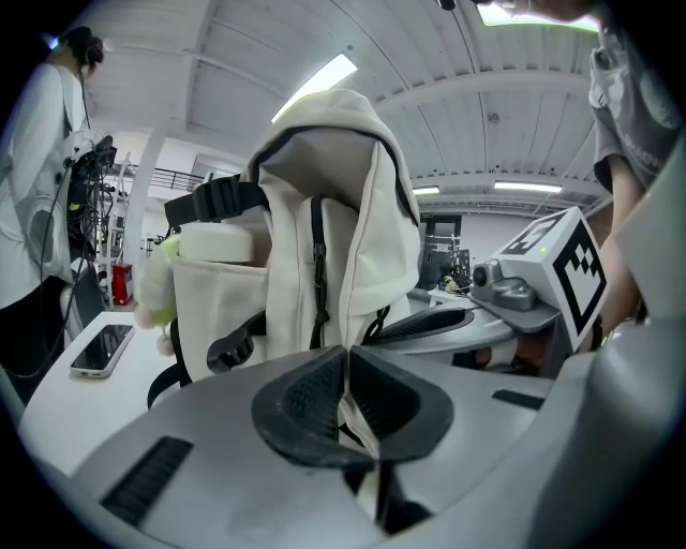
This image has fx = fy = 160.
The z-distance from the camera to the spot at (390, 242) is 5.2 in.
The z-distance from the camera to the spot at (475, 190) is 117.9 in.
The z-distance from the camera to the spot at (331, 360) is 3.5 in.
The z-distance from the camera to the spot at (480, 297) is 4.6 in.
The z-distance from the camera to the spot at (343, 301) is 4.3 in.
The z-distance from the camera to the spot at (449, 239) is 173.0 in.
